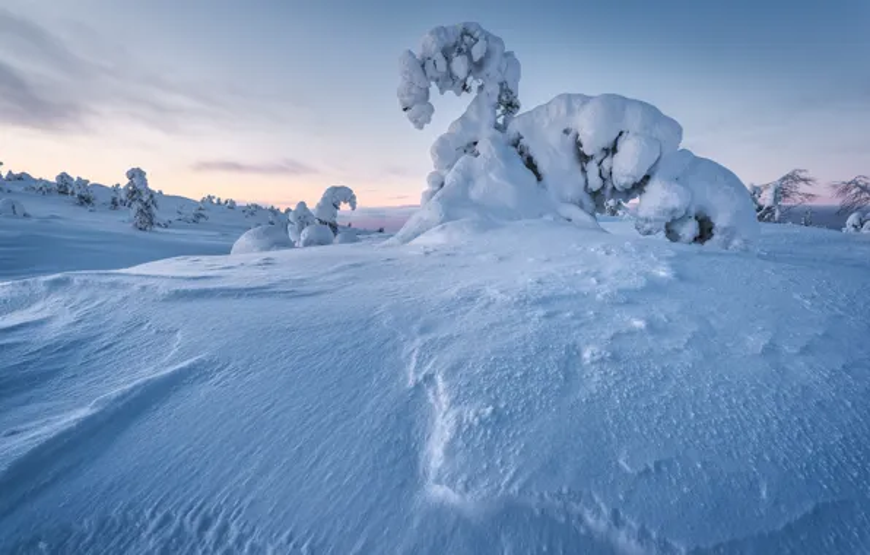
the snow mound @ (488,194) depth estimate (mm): 4600
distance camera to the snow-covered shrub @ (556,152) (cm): 444.8
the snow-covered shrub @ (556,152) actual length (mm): 3742
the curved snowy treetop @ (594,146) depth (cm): 405.0
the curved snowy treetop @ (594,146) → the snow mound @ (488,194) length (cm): 110.8
